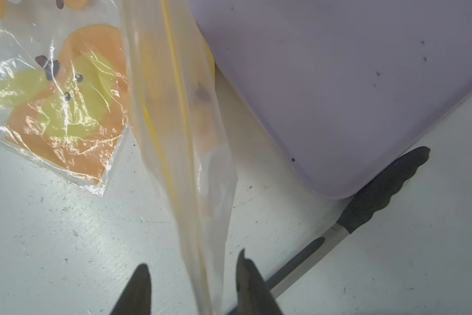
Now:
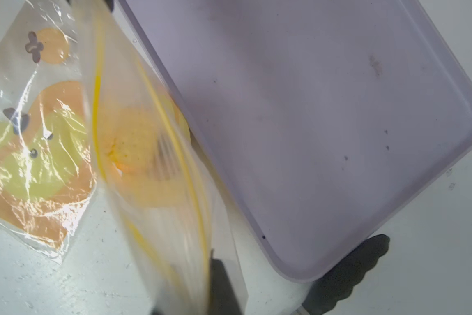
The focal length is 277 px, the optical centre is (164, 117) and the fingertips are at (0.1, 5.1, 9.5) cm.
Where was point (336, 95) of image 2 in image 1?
[364, 9]
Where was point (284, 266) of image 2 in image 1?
[316, 185]
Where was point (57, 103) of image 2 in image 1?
[84, 46]
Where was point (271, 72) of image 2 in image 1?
out of view
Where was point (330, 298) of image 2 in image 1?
[366, 211]
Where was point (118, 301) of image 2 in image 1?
[154, 226]
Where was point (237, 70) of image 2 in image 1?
out of view
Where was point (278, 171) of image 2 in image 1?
[303, 94]
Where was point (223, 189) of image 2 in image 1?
[248, 116]
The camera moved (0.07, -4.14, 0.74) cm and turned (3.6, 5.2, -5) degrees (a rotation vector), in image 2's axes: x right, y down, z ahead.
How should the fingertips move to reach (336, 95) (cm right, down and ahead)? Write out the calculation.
Match in image 1: (364, 9)
Lens distortion: small, but non-square pixels can throw off triangulation
Estimated depth ≈ 28.3 cm
Right of the camera ≈ 17.6 cm
Down from the camera ≈ -2.1 cm
From the fingertips = (right, down, depth) - fingertips = (17.6, -2.1, 28.3) - (0.1, 5.1, 9.5) = (17.5, -7.2, 18.8) cm
Would closing now pinch that exact spot? no
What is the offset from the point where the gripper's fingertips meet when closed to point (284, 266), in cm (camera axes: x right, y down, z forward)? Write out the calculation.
Match in image 1: (316, 185)
Lens distortion: small, but non-square pixels can throw off triangulation
Estimated depth ≈ 25.2 cm
Right of the camera ≈ 11.0 cm
Down from the camera ≈ 12.6 cm
From the fingertips = (right, down, depth) - fingertips = (11.0, 12.6, 25.2) - (0.1, 5.1, 9.5) = (10.9, 7.5, 15.7) cm
Would closing now pinch that exact spot? no
